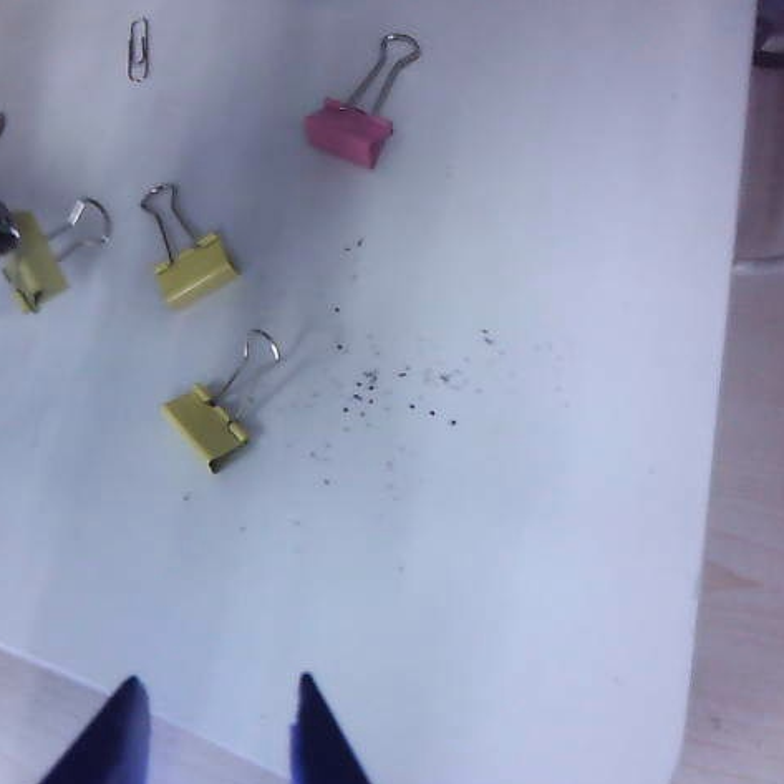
remaining stroke from the jaw tips to the held clip at <33, 261>: 14 cm.
the held clip at <33, 261> offset left or right of the fingertips: 7 cm left.
